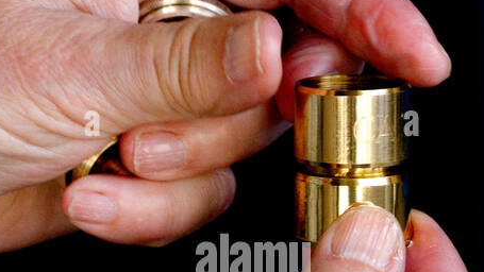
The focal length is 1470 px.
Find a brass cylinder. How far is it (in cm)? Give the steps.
Location: (349, 148)
Edge pixels: (317, 239), (362, 73)
Size in pixels = √((362 − 317)² + (239 − 73)²) = 172 px
Actual size ≈ 4.6 cm
Distance = focal length × actual size ÷ size in pixels = 1470 × 4.6 ÷ 172 = 39.3 cm
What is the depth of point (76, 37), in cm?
41.3
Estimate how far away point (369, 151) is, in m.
0.39
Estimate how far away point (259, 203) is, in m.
0.52
